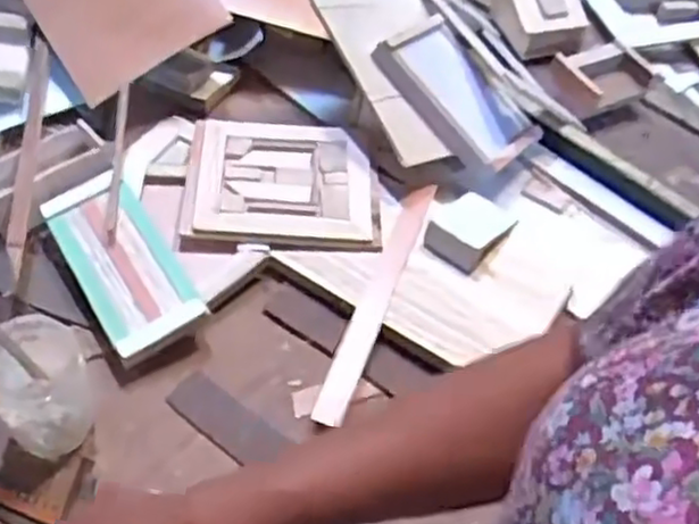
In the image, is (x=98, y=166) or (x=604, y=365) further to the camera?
(x=98, y=166)

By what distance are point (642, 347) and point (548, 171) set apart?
0.53 m

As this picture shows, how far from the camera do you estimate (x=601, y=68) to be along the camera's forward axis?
2.733 feet

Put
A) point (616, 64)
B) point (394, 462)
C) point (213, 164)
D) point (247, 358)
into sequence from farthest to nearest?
point (616, 64) > point (213, 164) > point (247, 358) > point (394, 462)

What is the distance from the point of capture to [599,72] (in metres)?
0.83

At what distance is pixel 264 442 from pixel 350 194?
23.9 cm

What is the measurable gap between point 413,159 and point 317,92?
0.16 m

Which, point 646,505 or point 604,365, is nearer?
point 646,505

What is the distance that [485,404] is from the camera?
381 mm

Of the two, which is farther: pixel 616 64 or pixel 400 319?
pixel 616 64

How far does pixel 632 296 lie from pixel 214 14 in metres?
0.59

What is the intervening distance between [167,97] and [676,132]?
0.54 metres

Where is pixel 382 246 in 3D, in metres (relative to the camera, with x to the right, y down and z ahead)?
(0.027, -0.015, 0.689)

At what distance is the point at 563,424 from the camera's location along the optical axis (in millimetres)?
271

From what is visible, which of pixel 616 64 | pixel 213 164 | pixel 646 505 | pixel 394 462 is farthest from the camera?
pixel 616 64

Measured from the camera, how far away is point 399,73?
73.8 cm

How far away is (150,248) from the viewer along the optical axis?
0.65 meters

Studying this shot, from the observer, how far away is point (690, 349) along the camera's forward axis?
0.25 m

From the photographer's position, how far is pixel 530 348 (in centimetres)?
39.1

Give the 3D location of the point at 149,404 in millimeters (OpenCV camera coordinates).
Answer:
(-156, 108, 598)

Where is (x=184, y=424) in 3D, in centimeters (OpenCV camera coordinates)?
(-12.5, 12.1, 58.6)

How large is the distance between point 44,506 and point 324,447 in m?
0.27

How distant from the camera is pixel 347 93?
85.4 cm
